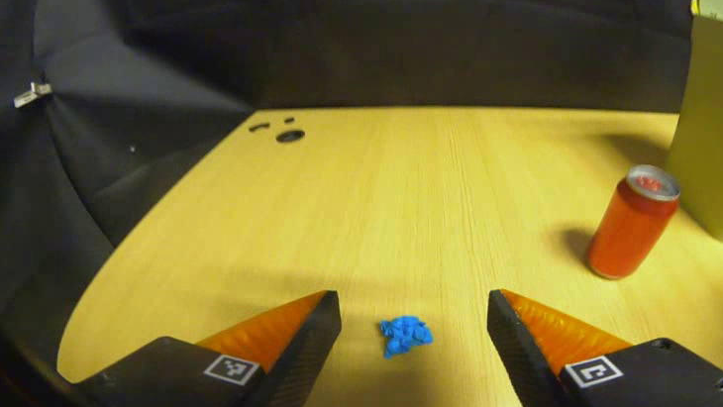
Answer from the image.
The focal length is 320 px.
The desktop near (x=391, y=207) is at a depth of 0.359 meters.
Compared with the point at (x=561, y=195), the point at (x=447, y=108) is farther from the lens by 0.237 meters.
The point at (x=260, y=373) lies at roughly 0.085 meters from the camera.
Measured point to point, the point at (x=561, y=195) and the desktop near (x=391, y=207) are 0.212 meters apart.
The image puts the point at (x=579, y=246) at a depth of 0.271 meters.
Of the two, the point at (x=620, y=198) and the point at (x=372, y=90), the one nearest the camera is the point at (x=620, y=198).
